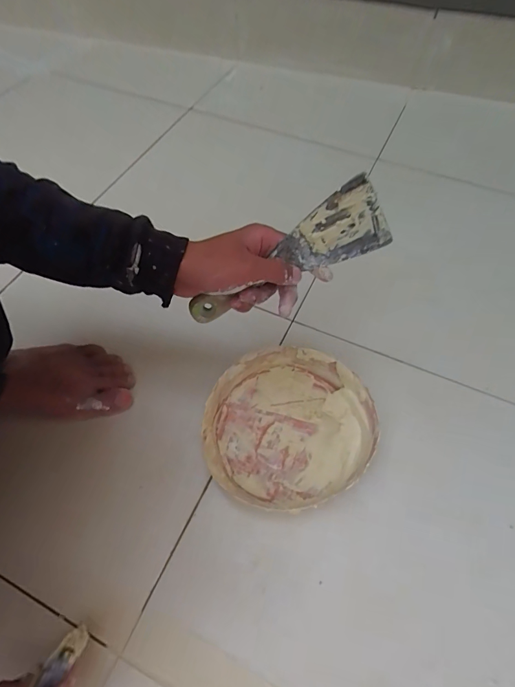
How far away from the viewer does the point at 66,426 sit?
0.43 metres

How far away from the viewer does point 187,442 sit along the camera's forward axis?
1.487 feet

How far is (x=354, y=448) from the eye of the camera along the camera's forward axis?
42.5cm

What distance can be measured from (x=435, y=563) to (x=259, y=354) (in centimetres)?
27.7

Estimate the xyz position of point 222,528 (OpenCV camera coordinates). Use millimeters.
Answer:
(-36, 191, 404)

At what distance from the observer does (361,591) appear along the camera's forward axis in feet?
1.22

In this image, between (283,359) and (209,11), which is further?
(209,11)

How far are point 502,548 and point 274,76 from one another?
93.5 cm

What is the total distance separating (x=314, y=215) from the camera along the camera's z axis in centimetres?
35.3

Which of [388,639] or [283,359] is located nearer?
[388,639]

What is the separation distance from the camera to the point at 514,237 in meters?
0.60

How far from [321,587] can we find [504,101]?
42.90 inches

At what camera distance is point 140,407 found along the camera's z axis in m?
0.47

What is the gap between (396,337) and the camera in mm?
549

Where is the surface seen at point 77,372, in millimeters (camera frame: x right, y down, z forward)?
(-212, 34, 461)

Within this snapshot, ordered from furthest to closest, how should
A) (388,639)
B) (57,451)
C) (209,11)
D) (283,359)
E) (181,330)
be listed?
(209,11) → (181,330) → (283,359) → (57,451) → (388,639)

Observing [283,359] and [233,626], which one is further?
[283,359]

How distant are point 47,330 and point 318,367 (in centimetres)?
35.0

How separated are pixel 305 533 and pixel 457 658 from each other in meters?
0.16

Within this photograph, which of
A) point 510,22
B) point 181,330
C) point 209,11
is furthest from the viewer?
point 209,11

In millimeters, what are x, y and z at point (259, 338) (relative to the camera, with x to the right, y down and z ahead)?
(3, -6, 518)

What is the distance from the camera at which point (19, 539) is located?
1.245 feet

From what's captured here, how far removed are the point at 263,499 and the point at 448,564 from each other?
0.620 feet
